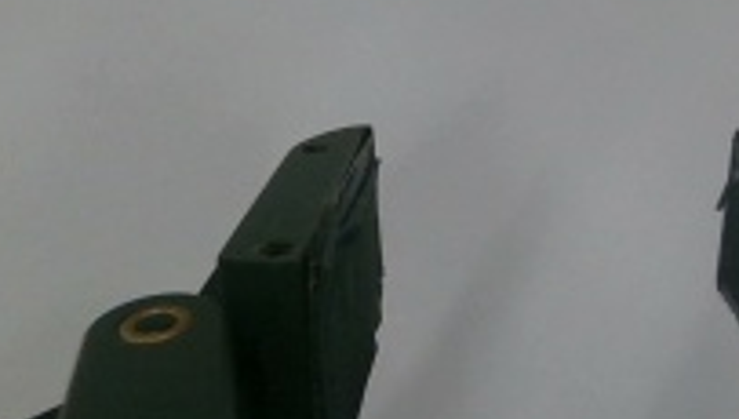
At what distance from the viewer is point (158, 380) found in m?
0.072

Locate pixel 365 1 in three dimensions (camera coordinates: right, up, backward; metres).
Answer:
(0.000, 0.048, -0.186)

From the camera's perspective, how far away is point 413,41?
0.599 ft

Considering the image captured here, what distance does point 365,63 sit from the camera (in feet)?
0.595

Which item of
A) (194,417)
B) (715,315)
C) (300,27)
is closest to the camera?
(194,417)

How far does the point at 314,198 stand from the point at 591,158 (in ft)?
0.330

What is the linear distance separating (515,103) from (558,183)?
0.021m

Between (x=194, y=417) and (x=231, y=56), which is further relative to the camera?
(x=231, y=56)

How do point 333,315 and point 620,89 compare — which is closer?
point 333,315

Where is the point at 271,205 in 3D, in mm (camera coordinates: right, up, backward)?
(-10, 0, -91)

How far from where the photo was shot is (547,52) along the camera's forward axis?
0.595 ft

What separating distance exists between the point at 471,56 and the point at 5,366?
0.115 meters

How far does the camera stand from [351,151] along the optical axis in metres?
0.103

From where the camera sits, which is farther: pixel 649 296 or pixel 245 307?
pixel 649 296

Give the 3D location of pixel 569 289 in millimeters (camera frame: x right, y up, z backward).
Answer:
(43, -17, -166)

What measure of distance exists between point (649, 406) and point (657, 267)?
0.030 m

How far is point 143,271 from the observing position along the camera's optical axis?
170mm

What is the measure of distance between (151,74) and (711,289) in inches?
5.18

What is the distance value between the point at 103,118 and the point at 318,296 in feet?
0.371

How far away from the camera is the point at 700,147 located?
174 mm

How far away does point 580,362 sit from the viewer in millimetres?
162

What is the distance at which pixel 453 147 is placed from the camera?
0.176m

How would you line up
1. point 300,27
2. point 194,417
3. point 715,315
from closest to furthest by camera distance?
point 194,417
point 715,315
point 300,27
